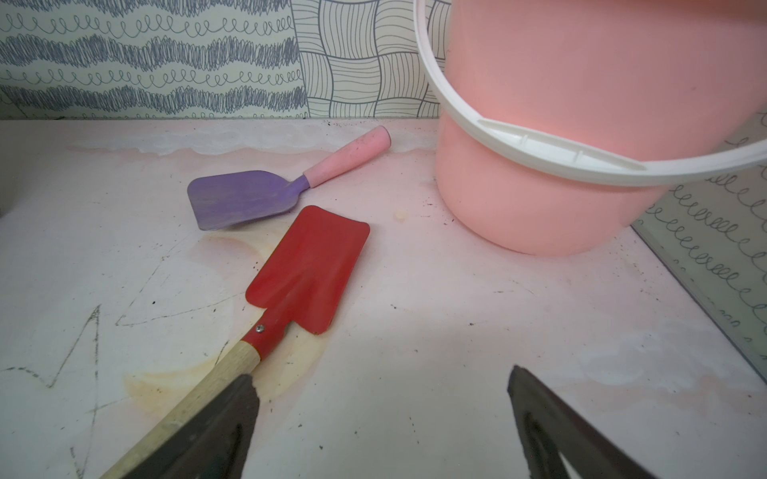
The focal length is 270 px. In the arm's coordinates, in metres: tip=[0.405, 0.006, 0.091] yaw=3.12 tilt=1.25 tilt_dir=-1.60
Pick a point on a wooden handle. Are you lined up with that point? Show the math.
Wooden handle: at (241, 360)
Going straight down, the gripper lands at: (377, 435)
Gap right in the image ~ -0.082 m
Gap up in the image ~ 0.031 m
Image right, in the arm's axes = (cos(yaw), sin(yaw)) = (cos(3.12), sin(3.12)) = (-1.000, 0.022)
Image up, in the arm's axes = (-sin(yaw), cos(yaw)) = (-0.022, -1.000)
Move = gap right * image right + gap up * image up = -0.082 * (-1.000, 0.022) + 0.031 * (-0.022, -1.000) = (0.081, -0.033) m
Target = tip + move = (0.405, 0.006) + (0.081, -0.033) = (0.486, -0.027) m
Length of the move = sqrt(0.081**2 + (-0.033)**2) = 0.087 m
Lined up (within 0.02 m)? 0.087 >= 0.02, so no
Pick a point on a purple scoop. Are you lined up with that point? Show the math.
Purple scoop: at (233, 198)
Going straight down, the gripper lands at: (377, 435)
Gap right in the image ~ -0.132 m
Gap up in the image ~ 0.158 m
Image right, in the arm's axes = (cos(yaw), sin(yaw)) = (cos(3.12), sin(3.12)) = (-1.000, 0.022)
Image up, in the arm's axes = (-sin(yaw), cos(yaw)) = (-0.022, -1.000)
Move = gap right * image right + gap up * image up = -0.132 * (-1.000, 0.022) + 0.158 * (-0.022, -1.000) = (0.129, -0.161) m
Target = tip + move = (0.405, 0.006) + (0.129, -0.161) = (0.534, -0.155) m
Length of the move = sqrt(0.129**2 + (-0.161)**2) = 0.206 m
Lined up (within 0.02 m)? 0.206 >= 0.02, so no
